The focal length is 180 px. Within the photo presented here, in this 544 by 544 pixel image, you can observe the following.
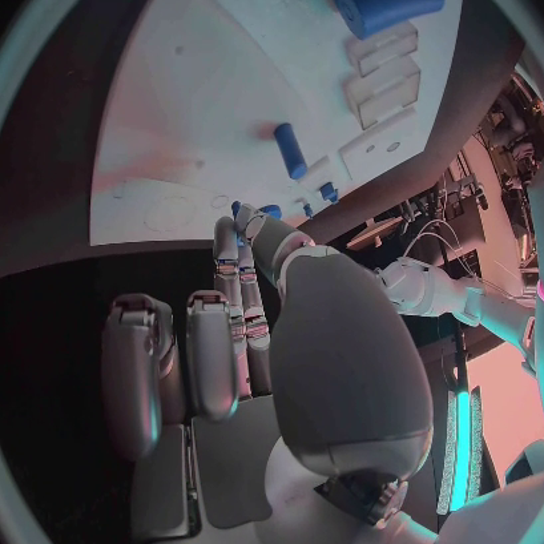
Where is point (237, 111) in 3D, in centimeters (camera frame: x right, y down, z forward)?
(-2.8, -10.0, 11.8)

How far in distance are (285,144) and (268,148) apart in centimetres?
4.1

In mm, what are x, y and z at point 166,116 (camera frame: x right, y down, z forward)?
(-72, -86, 95)

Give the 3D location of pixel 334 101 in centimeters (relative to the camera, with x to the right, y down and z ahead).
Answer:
(5.5, -12.7, 13.2)

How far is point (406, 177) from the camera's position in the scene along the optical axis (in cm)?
36.7

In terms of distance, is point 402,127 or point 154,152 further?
point 402,127

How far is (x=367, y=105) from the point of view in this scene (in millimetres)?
119

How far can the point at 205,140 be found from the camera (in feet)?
0.425

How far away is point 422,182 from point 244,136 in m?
0.622

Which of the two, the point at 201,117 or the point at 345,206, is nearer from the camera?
the point at 201,117

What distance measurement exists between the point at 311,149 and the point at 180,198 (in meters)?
0.156

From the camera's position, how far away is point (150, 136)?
101 millimetres

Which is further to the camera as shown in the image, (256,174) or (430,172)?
(430,172)

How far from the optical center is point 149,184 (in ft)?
0.459

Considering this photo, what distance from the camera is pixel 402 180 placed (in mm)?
372

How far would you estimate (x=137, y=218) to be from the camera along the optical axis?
16.9cm

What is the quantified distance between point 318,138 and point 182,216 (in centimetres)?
17.8

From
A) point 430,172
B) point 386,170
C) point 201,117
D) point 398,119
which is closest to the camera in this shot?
point 201,117

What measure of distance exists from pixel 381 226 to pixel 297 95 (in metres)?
1.815

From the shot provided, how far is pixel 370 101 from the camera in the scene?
114mm

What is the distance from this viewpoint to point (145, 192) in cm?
14.5

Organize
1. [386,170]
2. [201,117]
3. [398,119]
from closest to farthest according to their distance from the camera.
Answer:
[201,117]
[398,119]
[386,170]

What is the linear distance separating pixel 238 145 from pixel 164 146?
66mm
